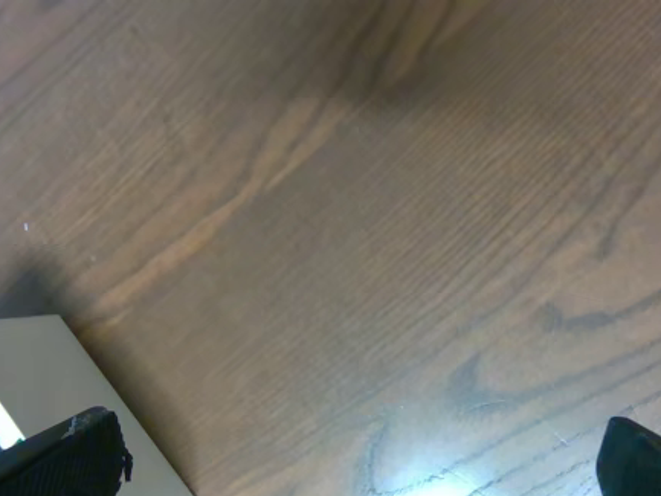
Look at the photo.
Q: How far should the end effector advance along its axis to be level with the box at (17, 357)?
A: That'd be 207 millimeters.
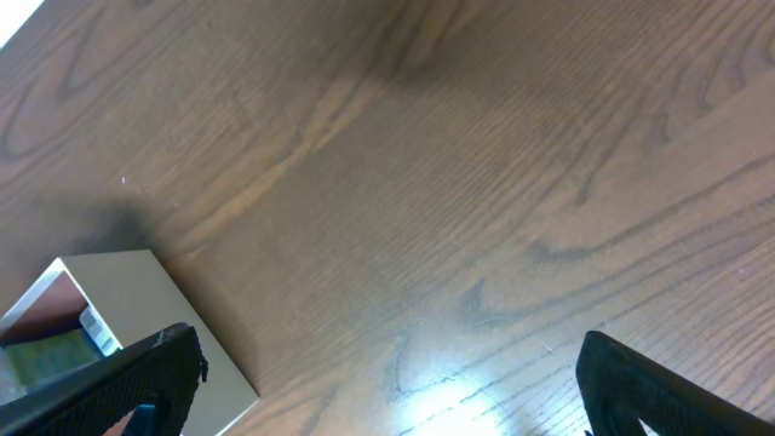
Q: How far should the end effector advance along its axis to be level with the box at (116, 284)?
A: That'd be 207 millimeters.
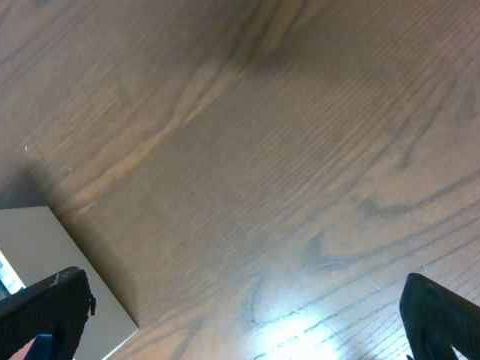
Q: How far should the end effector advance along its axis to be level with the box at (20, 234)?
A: That'd be 206 millimeters.
